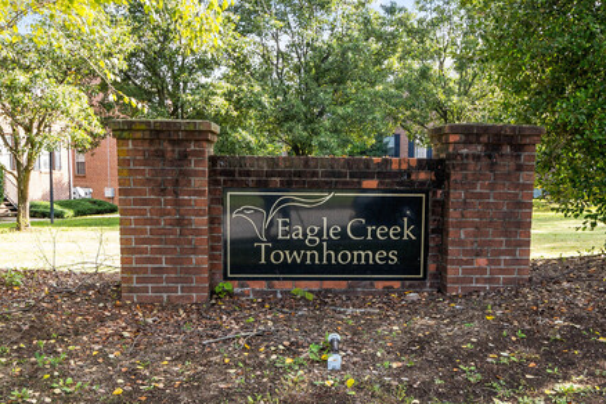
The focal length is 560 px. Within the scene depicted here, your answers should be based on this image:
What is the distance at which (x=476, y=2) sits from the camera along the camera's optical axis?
1033 centimetres

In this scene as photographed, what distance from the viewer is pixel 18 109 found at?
15.2 meters

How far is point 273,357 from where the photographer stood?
13.3ft

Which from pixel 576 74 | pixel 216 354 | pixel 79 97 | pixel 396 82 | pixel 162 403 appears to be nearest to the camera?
pixel 162 403

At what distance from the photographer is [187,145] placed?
200 inches

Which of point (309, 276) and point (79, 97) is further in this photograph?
point (79, 97)

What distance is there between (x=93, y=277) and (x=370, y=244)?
10.2 feet

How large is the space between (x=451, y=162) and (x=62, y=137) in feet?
45.8

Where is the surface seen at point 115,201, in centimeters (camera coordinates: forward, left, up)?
(3409, 1119, 2)

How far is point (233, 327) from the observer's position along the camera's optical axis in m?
4.65

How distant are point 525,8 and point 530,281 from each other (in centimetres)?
328

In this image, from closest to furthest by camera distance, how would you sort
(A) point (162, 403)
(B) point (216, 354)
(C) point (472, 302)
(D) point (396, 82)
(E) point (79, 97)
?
(A) point (162, 403)
(B) point (216, 354)
(C) point (472, 302)
(E) point (79, 97)
(D) point (396, 82)

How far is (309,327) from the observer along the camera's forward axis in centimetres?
464

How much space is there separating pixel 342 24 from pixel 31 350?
67.4ft

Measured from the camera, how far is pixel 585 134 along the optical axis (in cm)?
597

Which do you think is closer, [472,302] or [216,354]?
[216,354]

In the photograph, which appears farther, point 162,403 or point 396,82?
point 396,82

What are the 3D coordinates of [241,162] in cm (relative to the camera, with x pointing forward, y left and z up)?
(533, 58, 37)

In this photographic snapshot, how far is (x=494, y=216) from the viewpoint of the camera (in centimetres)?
526

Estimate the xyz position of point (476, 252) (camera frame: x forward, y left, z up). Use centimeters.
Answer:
(527, -166, -48)

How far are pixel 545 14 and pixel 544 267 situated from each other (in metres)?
2.92

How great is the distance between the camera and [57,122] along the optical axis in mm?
17098

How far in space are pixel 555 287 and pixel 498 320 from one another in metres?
1.06
